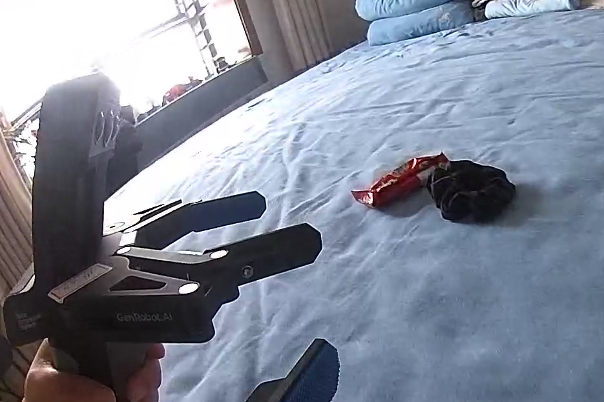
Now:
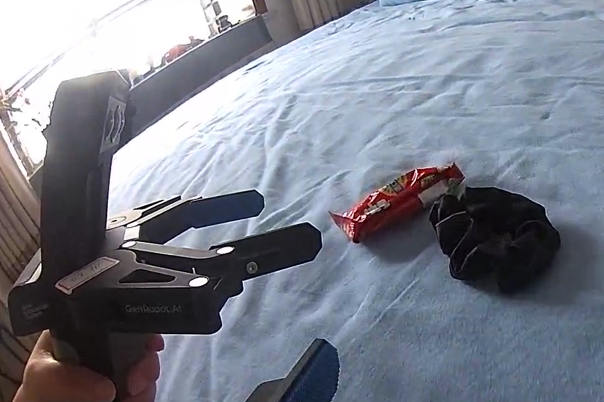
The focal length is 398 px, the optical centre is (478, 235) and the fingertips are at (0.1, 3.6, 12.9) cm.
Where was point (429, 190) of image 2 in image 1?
[424, 172]
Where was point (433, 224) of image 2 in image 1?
[429, 189]
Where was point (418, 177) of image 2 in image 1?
[416, 162]
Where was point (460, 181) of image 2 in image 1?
[446, 165]
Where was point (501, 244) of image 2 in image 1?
[474, 192]
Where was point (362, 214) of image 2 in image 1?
[377, 189]
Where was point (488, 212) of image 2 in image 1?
[465, 175]
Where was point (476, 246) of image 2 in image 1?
[458, 193]
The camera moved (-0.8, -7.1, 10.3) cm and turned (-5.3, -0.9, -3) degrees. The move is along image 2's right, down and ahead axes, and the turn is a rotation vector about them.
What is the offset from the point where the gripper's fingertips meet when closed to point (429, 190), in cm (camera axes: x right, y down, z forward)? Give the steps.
Match in image 1: (424, 172)
Lens distortion: small
Without the rotation = (424, 172) rotated by (5.3, 0.9, 3) degrees = (434, 131)
Parallax in y = 131 - 190 = -59 px
Pixels from centre = 131 - 235 = -104 px
Depth = (focal length * move down - pixels from centre * move ahead) / parallax = (398 * (-7.1) - (-104) * 10.3) / (-59) = (-2825.8 - (-1071.2)) / (-59) = -1754.6 / (-59) = 29.7 cm
Right of the camera = (x - centre x) * depth / focal length = (429 - 478) * 29.7 / 398 = -3.7 cm
Down from the camera = (y - centre y) * depth / focal length = (190 - 235) * 29.7 / 398 = -3.4 cm
Offset = (right, down, depth) - fingertips = (-3.7, -3.4, 29.7) - (0.1, 3.6, 12.9) = (-3.8, -7.0, 16.8) cm
Between the fingers? no
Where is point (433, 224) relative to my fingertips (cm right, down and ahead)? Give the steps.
Match in image 1: (429, 189)
Lens distortion: small
Without the rotation = (429, 189) rotated by (5.3, 0.9, 3) degrees = (438, 149)
Parallax in y = 149 - 224 = -75 px
Pixels from centre = 149 - 235 = -86 px
Depth = (focal length * move down - pixels from centre * move ahead) / parallax = (398 * (-7.1) - (-86) * 10.3) / (-75) = (-2825.8 - (-885.8)) / (-75) = -1940 / (-75) = 25.9 cm
Right of the camera = (x - centre x) * depth / focal length = (433 - 478) * 25.9 / 398 = -2.9 cm
Down from the camera = (y - centre y) * depth / focal length = (224 - 235) * 25.9 / 398 = -0.7 cm
Offset = (right, down, depth) - fingertips = (-2.9, -0.7, 25.9) - (0.1, 3.6, 12.9) = (-3.0, -4.3, 13.0) cm
Between the fingers? no
